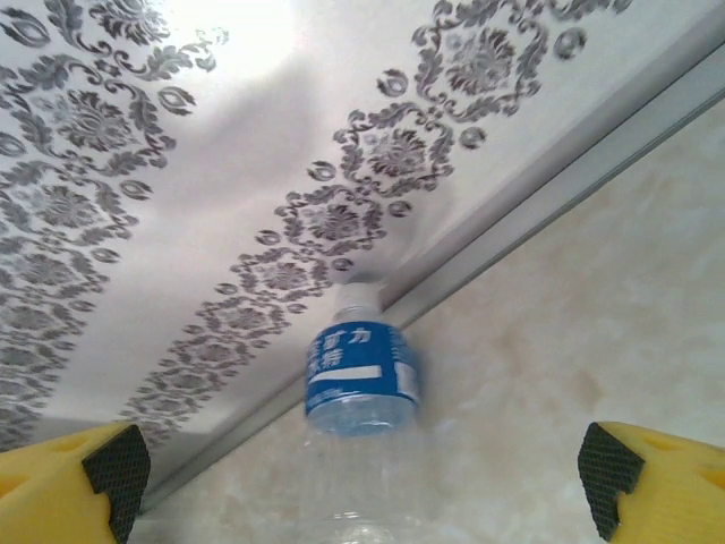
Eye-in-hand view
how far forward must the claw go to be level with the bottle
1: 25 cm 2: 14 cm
2: 14 cm
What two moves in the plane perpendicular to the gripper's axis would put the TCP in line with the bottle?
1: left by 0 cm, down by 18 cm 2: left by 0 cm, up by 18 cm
1: left by 0 cm, down by 18 cm
